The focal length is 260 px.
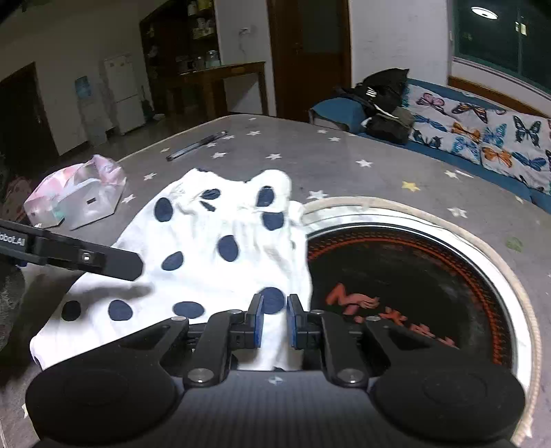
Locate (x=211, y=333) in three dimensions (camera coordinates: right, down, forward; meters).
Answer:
(-0.021, 0.032, 0.081)

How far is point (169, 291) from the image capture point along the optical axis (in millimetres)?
160

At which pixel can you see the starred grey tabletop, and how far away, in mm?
(379,165), 356 mm

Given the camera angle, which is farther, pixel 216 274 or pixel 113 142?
pixel 113 142

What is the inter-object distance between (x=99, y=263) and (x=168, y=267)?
0.183 feet

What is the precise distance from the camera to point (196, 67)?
91.25 inches

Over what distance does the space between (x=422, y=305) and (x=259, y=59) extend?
2838 mm

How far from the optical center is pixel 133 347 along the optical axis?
0.220 ft

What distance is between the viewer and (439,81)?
1318 mm

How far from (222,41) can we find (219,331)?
3325 millimetres

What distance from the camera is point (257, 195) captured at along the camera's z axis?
0.209 meters

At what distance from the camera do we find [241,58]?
7.717ft

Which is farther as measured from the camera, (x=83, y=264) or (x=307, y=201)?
(x=307, y=201)

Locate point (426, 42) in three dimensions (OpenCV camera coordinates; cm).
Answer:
(108.6, -140.6, 118.8)

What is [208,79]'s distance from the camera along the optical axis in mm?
1903

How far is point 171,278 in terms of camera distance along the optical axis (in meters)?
0.167

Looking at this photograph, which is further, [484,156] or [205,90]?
[205,90]

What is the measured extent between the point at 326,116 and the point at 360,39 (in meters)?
1.055

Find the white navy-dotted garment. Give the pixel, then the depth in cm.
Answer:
(214, 255), 18.3 cm
